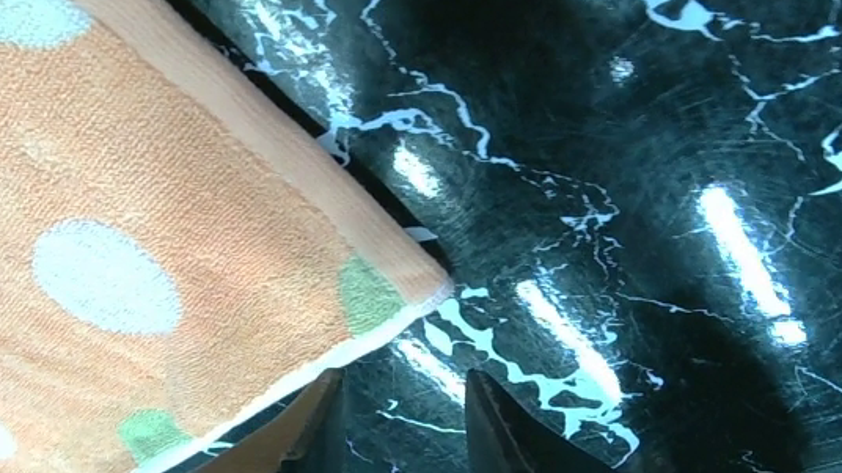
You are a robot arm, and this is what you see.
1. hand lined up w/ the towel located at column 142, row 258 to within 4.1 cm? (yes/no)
No
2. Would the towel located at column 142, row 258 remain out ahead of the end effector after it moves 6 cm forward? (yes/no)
No
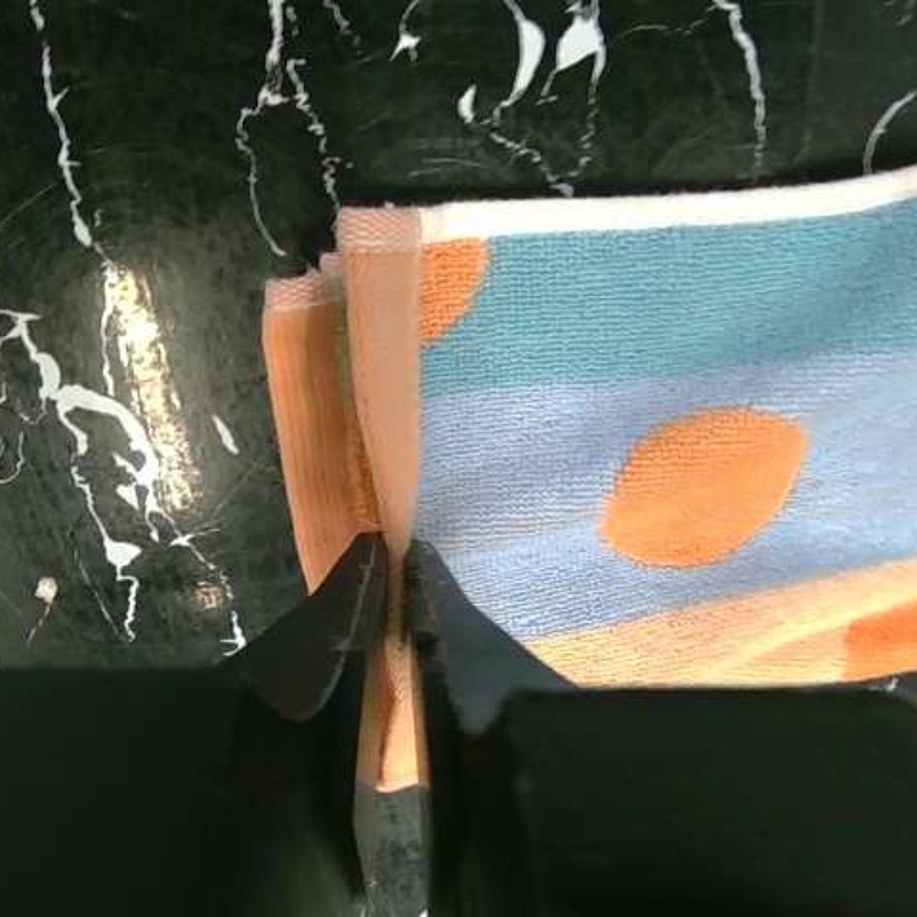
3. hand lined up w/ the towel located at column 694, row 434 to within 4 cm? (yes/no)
No
